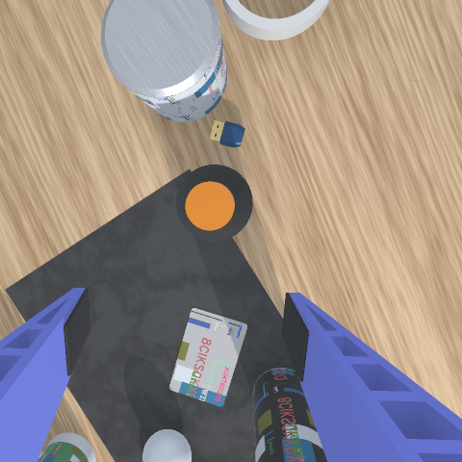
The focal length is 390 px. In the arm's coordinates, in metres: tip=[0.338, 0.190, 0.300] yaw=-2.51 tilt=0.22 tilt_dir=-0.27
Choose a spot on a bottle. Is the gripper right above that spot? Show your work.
Bottle: pixel (214, 202)
Spot straight below the gripper: (222, 231)
Gap right in the picture ≈ 0.000 m
Gap up in the picture ≈ 0.031 m
Picture right, in the arm's axes = (cos(yaw), sin(yaw)) = (cos(-2.51), sin(-2.51)) = (-0.807, -0.590)
Picture up, in the arm's axes = (-sin(yaw), cos(yaw)) = (0.590, -0.807)
Move = gap right × picture right + gap up × picture up = 0.000 × (-0.807, -0.590) + 0.031 × (0.590, -0.807) = (0.018, -0.025) m
Target = tip + move = (0.338, 0.190) + (0.018, -0.025) = (0.356, 0.165) m
Distance to move = √(0.018² + (-0.025)²) = 0.031 m
Lined up (within 0.02 m)? 0.031 ≥ 0.02, so no
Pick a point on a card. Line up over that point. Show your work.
Card: pixel (208, 356)
Spot straight below the gripper: (222, 231)
Gap right in the picture ≈ -0.009 m
Gap up in the picture ≈ -0.119 m
Picture right, in the arm's axes = (cos(yaw), sin(yaw)) = (cos(-2.51), sin(-2.51)) = (-0.807, -0.590)
Picture up, in the arm's axes = (-sin(yaw), cos(yaw)) = (0.590, -0.807)
Move = gap right × picture right + gap up × picture up = -0.009 × (-0.807, -0.590) + (-0.119) × (0.590, -0.807) = (-0.063, 0.101) m
Target = tip + move = (0.338, 0.190) + (-0.063, 0.101) = (0.275, 0.291) m
Distance to move = √((-0.063)² + 0.101²) = 0.119 m
Lined up to begin with (within 0.02 m)? 0.119 ≥ 0.02, so no
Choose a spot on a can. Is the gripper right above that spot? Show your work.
Can: pixel (166, 54)
Spot straight below the gripper: (222, 231)
Gap right in the picture ≈ -0.032 m
Gap up in the picture ≈ 0.119 m
Picture right, in the arm's axes = (cos(yaw), sin(yaw)) = (cos(-2.51), sin(-2.51)) = (-0.807, -0.590)
Picture up, in the arm's axes = (-sin(yaw), cos(yaw)) = (0.590, -0.807)
Move = gap right × picture right + gap up × picture up = -0.032 × (-0.807, -0.590) + 0.119 × (0.590, -0.807) = (0.096, -0.077) m
Target = tip + move = (0.338, 0.190) + (0.096, -0.077) = (0.434, 0.113) m
Distance to move = √(0.096² + (-0.077)²) = 0.123 m
Lined up (within 0.02 m)? 0.123 ≥ 0.02, so no
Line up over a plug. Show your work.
Plug: pixel (227, 134)
Spot straight below the gripper: (222, 231)
Gap right in the picture ≈ 0.002 m
Gap up in the picture ≈ 0.084 m
Picture right, in the arm's axes = (cos(yaw), sin(yaw)) = (cos(-2.51), sin(-2.51)) = (-0.807, -0.590)
Picture up, in the arm's axes = (-sin(yaw), cos(yaw)) = (0.590, -0.807)
Move = gap right × picture right + gap up × picture up = 0.002 × (-0.807, -0.590) + 0.084 × (0.590, -0.807) = (0.048, -0.069) m
Target = tip + move = (0.338, 0.190) + (0.048, -0.069) = (0.386, 0.121) m
Distance to move = √(0.048² + (-0.069)²) = 0.084 m
Lined up to begin with (within 0.02 m)? 0.084 ≥ 0.02, so no
